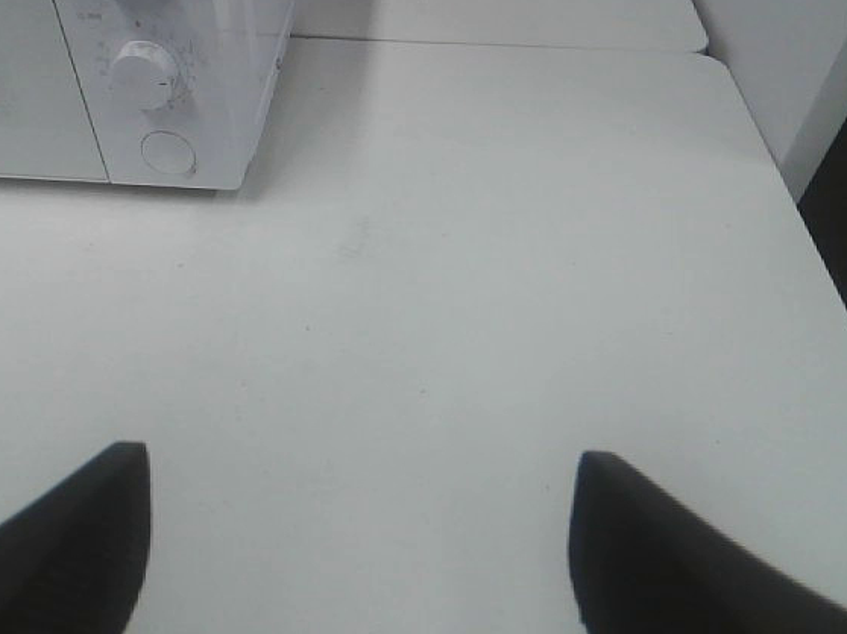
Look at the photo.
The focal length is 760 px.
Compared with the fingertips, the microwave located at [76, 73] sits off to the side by 17.0 cm to the left.
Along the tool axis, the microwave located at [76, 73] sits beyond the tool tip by 38.7 cm.
